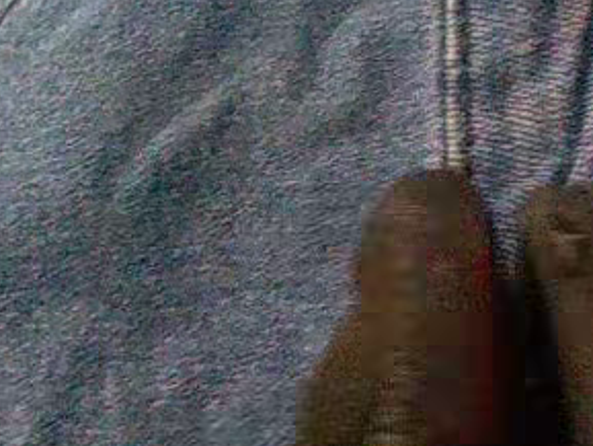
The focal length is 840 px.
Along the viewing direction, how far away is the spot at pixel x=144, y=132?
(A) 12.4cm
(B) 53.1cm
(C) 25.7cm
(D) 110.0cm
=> (A)
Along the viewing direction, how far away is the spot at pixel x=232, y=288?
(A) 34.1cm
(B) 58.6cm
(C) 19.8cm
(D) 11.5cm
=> (D)
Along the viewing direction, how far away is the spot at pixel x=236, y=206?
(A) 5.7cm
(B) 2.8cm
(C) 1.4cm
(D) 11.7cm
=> (D)
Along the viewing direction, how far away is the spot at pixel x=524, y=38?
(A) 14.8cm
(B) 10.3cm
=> (B)
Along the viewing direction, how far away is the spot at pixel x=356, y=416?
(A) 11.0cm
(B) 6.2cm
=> (B)
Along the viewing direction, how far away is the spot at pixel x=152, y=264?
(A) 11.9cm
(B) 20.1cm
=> (A)
